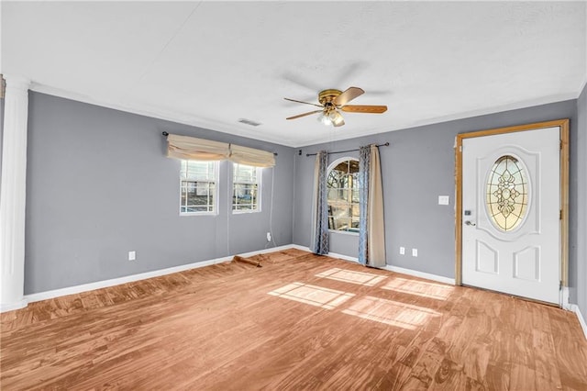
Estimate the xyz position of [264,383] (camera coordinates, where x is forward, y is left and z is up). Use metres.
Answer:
(1.81, 0.20, -1.30)

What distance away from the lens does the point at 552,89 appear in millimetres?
2939

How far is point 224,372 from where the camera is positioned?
1929 mm

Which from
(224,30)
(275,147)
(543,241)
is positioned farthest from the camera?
(275,147)

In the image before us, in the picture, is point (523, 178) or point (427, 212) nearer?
point (523, 178)

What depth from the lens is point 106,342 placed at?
2.26 metres

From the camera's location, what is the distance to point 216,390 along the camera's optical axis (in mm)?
1743

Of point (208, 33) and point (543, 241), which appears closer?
point (208, 33)

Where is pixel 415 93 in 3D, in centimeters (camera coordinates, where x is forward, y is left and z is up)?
(309, -144, 121)

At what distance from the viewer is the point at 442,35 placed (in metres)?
1.96

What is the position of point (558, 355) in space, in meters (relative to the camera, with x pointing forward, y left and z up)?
(2.16, -2.19, -1.33)

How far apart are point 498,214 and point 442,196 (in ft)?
2.37

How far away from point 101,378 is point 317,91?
3.20 m

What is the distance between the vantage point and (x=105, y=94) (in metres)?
3.35

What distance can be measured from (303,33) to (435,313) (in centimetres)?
310

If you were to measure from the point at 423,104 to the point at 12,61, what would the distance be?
4506 millimetres

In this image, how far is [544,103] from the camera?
322cm

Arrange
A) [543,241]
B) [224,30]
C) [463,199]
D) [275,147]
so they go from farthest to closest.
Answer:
1. [275,147]
2. [463,199]
3. [543,241]
4. [224,30]

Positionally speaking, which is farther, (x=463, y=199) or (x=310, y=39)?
(x=463, y=199)

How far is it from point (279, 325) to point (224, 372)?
79 centimetres

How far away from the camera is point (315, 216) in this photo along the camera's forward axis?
18.4ft

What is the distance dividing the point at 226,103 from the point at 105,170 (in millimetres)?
1867

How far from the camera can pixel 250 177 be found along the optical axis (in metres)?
5.44
